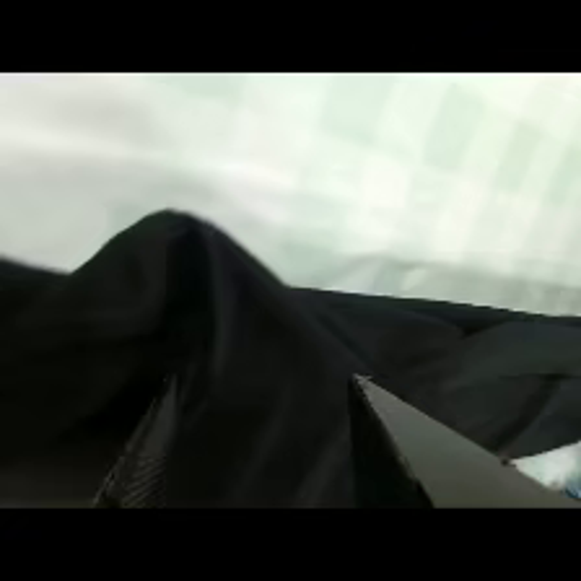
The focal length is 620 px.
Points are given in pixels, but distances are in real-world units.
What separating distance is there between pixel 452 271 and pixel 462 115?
9.8 cm

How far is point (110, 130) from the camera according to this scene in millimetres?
192

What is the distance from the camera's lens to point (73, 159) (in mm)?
189

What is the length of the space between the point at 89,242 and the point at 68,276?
0.043 feet

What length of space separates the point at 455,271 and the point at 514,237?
0.207ft

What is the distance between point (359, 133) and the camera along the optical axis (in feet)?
0.87

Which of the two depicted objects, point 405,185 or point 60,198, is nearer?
point 60,198

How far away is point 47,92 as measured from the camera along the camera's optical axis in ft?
0.57

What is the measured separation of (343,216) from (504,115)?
0.12m

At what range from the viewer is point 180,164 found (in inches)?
8.43

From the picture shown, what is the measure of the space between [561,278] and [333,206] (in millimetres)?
293

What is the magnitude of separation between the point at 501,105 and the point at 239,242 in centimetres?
17.5

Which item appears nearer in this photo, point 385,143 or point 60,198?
point 60,198

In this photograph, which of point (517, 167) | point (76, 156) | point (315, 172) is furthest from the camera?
point (517, 167)

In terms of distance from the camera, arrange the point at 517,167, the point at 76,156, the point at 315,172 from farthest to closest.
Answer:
the point at 517,167 > the point at 315,172 > the point at 76,156

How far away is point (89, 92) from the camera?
0.18 m

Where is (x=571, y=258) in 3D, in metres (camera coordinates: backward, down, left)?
(-0.485, -0.033, -0.234)

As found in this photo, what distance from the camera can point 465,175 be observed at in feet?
1.10

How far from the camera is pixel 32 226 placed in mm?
190

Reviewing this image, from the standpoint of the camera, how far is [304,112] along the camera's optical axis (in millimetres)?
240

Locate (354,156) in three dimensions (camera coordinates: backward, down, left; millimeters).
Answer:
(-271, -62, -36)

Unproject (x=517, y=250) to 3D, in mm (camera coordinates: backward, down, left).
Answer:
(-417, -34, -165)

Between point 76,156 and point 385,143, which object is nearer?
point 76,156
